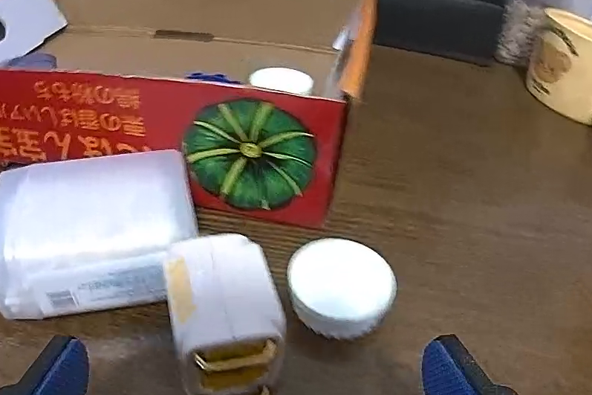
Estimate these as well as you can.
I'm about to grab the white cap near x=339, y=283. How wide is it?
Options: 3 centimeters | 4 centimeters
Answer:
4 centimeters
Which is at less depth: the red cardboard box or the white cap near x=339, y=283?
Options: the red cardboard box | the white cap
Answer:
the white cap
